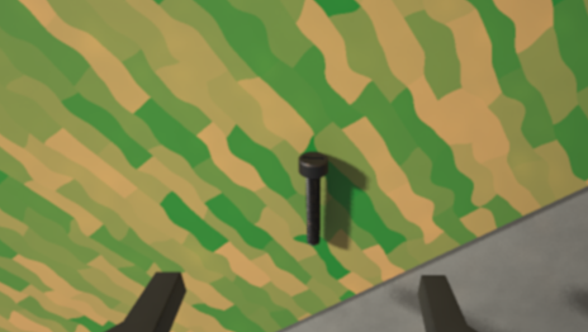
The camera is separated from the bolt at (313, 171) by 14.6 cm.
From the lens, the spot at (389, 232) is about 17.1 cm away.
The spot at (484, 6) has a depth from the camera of 12.2 cm.
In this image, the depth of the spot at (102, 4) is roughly 13.9 cm.
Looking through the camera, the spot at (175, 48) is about 14.2 cm away.
